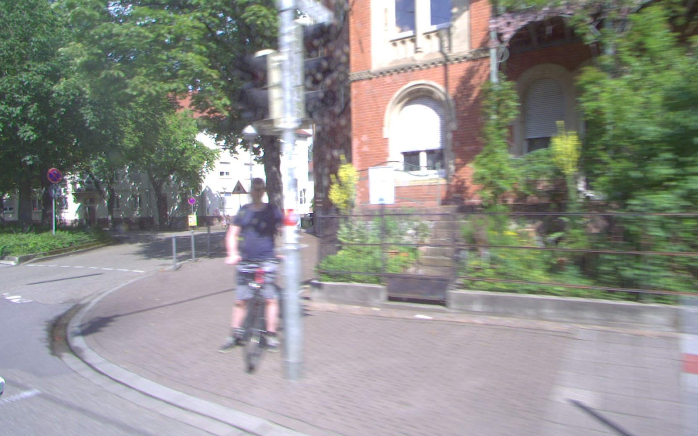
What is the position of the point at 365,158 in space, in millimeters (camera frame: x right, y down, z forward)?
(519, -1721, 12451)

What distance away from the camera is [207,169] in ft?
131

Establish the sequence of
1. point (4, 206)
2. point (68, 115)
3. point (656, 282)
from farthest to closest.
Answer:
point (4, 206)
point (68, 115)
point (656, 282)

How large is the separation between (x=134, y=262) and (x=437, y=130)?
10183 mm

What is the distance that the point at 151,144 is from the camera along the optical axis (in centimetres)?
3080

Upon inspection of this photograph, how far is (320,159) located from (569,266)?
69.7 feet

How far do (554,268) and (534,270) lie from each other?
121 cm

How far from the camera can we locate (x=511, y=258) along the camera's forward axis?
19.1 feet

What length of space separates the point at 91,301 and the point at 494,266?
7127mm

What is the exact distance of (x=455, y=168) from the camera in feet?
36.4

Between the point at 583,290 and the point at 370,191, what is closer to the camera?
the point at 583,290

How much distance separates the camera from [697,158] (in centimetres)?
444

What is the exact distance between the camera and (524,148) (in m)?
10.5

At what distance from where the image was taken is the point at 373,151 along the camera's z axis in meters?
12.3

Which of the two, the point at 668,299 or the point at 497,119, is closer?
the point at 668,299

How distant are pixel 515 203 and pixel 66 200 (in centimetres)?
5430

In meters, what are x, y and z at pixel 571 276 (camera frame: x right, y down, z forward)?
(2.90, 0.74, 5.24)

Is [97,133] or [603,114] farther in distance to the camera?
[97,133]

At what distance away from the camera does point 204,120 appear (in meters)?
10.4

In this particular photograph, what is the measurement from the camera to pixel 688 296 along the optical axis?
166 inches

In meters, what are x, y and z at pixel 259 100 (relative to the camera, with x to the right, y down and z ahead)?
(-0.72, -0.91, 3.38)

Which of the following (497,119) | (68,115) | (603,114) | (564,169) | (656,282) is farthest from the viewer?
(68,115)

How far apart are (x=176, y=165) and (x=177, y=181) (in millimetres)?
8213
